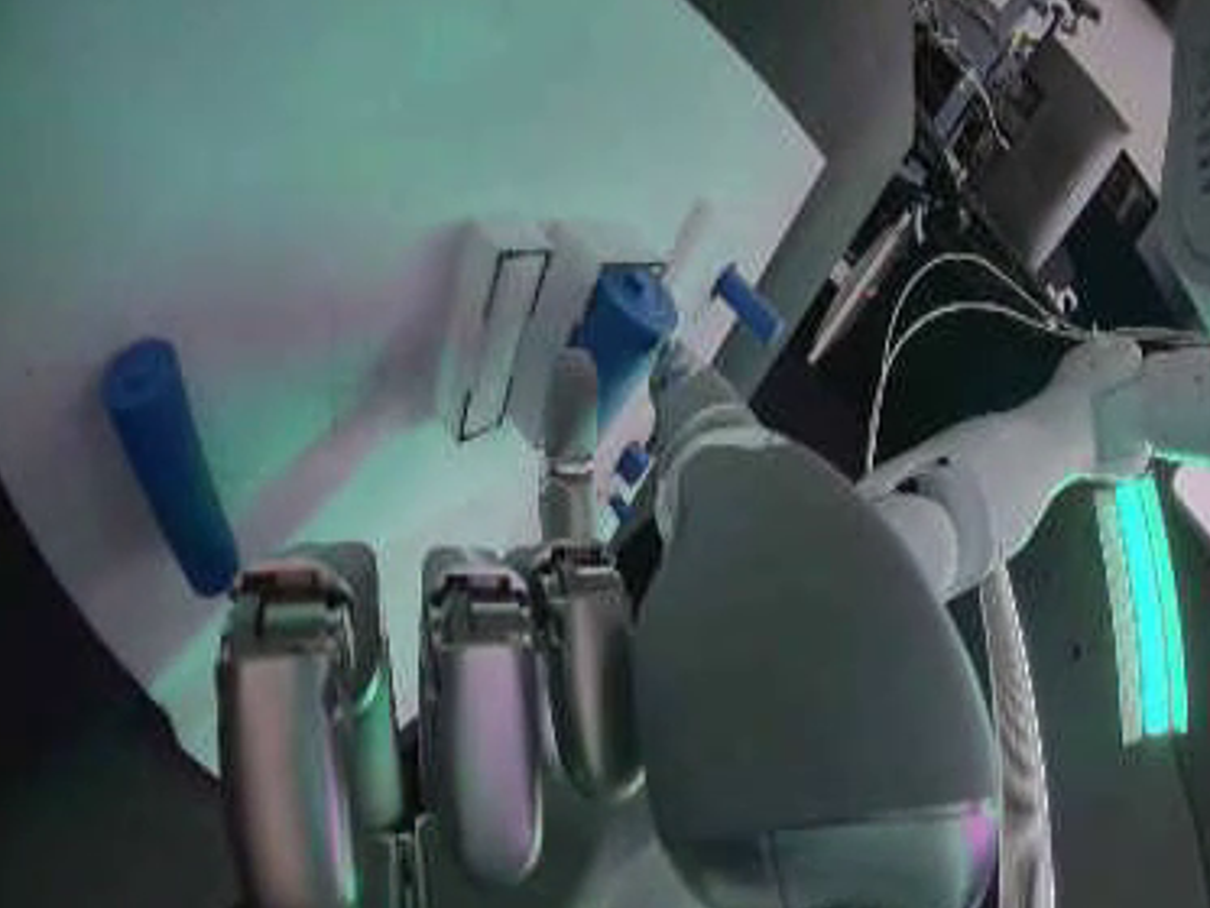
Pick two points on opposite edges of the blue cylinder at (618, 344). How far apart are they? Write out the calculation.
Actual size ≈ 2.3 cm
Edge pixels: (582, 324), (650, 363)
Size in the image = √((650 - 582)² + (363 - 324)²) = 78 px
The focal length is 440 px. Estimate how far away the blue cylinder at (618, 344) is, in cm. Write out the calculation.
Depth = focal length · actual size / size in the image = 440 · 2.3 / 78 = 13.0 cm
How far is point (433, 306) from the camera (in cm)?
10.2
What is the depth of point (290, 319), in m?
0.070
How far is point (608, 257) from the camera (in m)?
0.121
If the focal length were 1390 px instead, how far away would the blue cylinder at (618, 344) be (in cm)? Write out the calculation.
Depth = focal length · actual size / size in the image = 1390 · 2.3 / 78 = 41.0 cm
